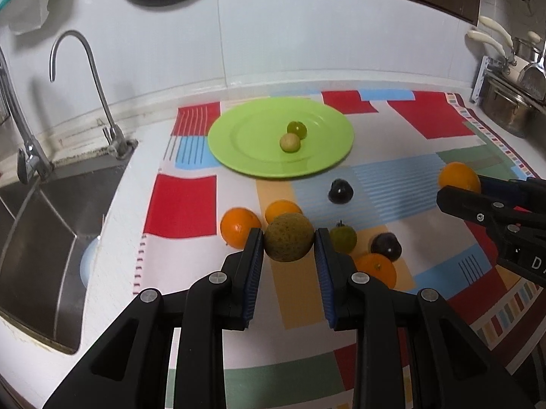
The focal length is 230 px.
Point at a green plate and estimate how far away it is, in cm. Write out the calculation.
Location: (244, 139)
Opposite edges: (208, 137), (353, 137)
Span in pixels = 353 - 208 = 145 px
Physical span ≈ 21.0 cm
Depth = focal length * physical span / span in pixels = 230 * 21.0 / 145 = 33.3 cm
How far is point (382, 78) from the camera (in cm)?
46.3
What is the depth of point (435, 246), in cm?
20.5
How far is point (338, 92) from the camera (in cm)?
45.2
